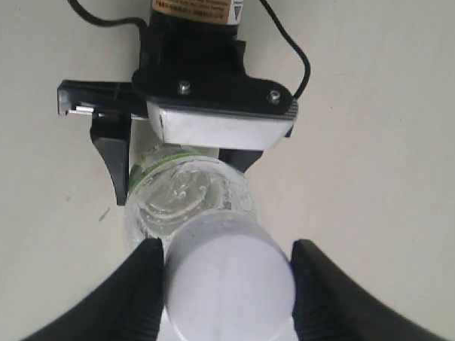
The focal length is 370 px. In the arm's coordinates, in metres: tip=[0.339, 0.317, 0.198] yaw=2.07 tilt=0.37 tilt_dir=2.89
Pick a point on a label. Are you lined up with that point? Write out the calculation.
Label: pixel (224, 11)
Where the gripper would land: (156, 179)
Error right in the image ≈ 0.027 m
Error up in the image ≈ 0.116 m
Image right, in the arm's axes = (cos(yaw), sin(yaw)) = (cos(2.07), sin(2.07)) = (-0.479, 0.878)
Image up, in the arm's axes = (-sin(yaw), cos(yaw)) = (-0.878, -0.479)
Move = error right · image right + error up · image up = 0.027 · (-0.479, 0.878) + 0.116 · (-0.878, -0.479) = (-0.115, -0.032) m
Goal = tip + move = (0.339, 0.317) + (-0.115, -0.032) = (0.224, 0.285) m
Length of the move = √((-0.115)² + (-0.032)²) = 0.119 m
Lined up (within 0.02 m)? 0.119 ≥ 0.02, so no
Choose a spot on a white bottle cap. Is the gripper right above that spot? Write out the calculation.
White bottle cap: pixel (237, 281)
Where the gripper would land: (156, 179)
Error right in the image ≈ -0.007 m, ignoring height (the point only appears right of the landing spot because of the viewpoint)
Error up in the image ≈ 0.008 m, ignoring height (the point only appears below the landing spot because of the viewpoint)
Image right, in the arm's axes = (cos(yaw), sin(yaw)) = (cos(2.07), sin(2.07)) = (-0.479, 0.878)
Image up, in the arm's axes = (-sin(yaw), cos(yaw)) = (-0.878, -0.479)
Move = error right · image right + error up · image up = -0.007 · (-0.479, 0.878) + 0.008 · (-0.878, -0.479) = (-0.004, -0.010) m
Goal = tip + move = (0.339, 0.317) + (-0.004, -0.010) = (0.335, 0.307) m
Length of the move = √((-0.004)² + (-0.010)²) = 0.011 m
Lined up (within 0.02 m)? 0.011 < 0.02, so yes
